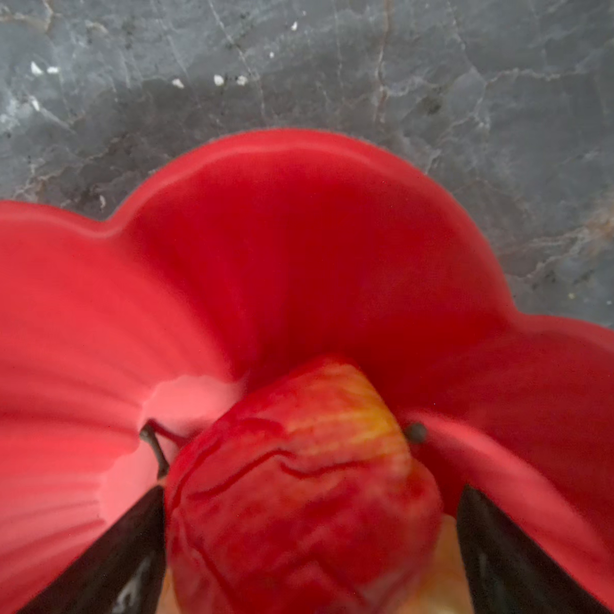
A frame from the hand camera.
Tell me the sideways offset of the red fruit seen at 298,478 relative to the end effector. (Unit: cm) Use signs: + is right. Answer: -0.3
